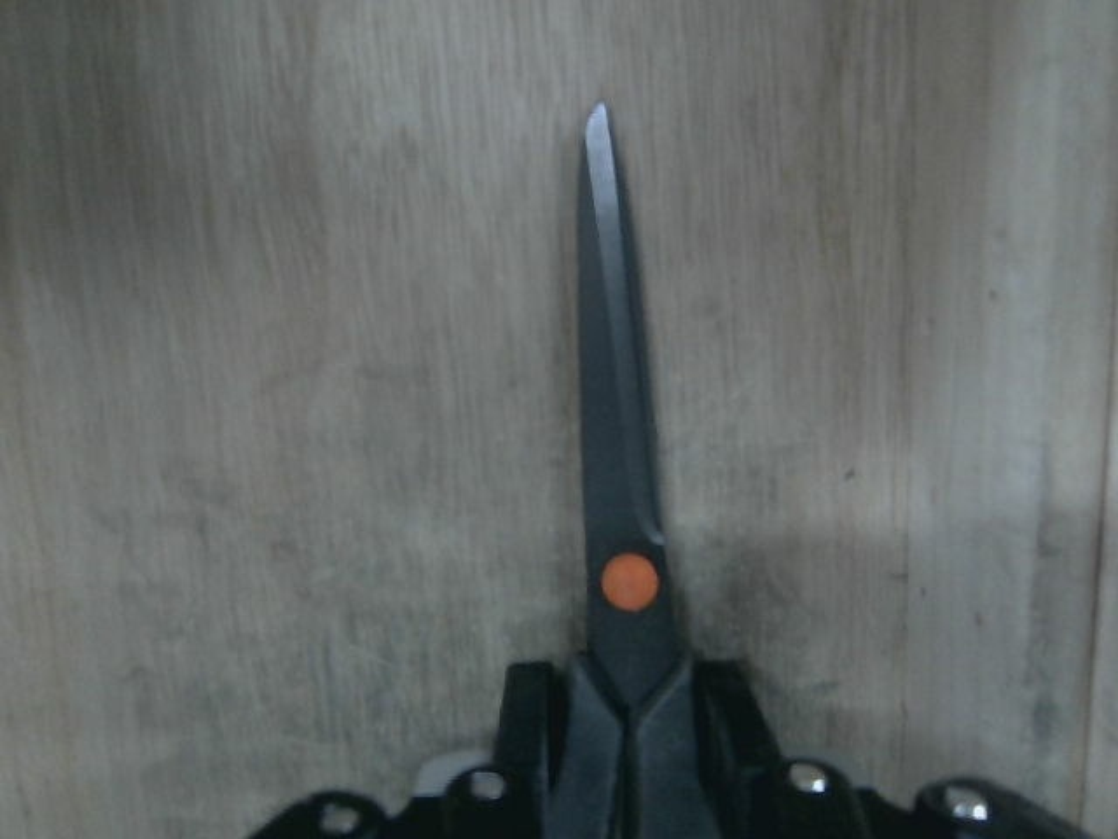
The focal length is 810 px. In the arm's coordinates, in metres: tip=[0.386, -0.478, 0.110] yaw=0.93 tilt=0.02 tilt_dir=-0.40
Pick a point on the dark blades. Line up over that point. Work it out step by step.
Dark blades: pixel (614, 436)
Spot straight below the gripper: (622, 714)
Gap right in the picture ~ -0.002 m
Gap up in the picture ~ 0.057 m
Picture right, in the arm's axes = (cos(yaw), sin(yaw)) = (cos(0.93), sin(0.93)) = (0.598, 0.802)
Picture up, in the arm's axes = (-sin(yaw), cos(yaw)) = (-0.802, 0.598)
Move = gap right * picture right + gap up * picture up = -0.002 * (0.598, 0.802) + 0.057 * (-0.802, 0.598) = (-0.047, 0.032) m
New position = tip + move = (0.386, -0.478) + (-0.047, 0.032) = (0.339, -0.446) m
Distance to move = sqrt((-0.047)**2 + 0.032**2) = 0.057 m
Lined up to begin with (within 0.02 m)? 0.057 >= 0.02, so no
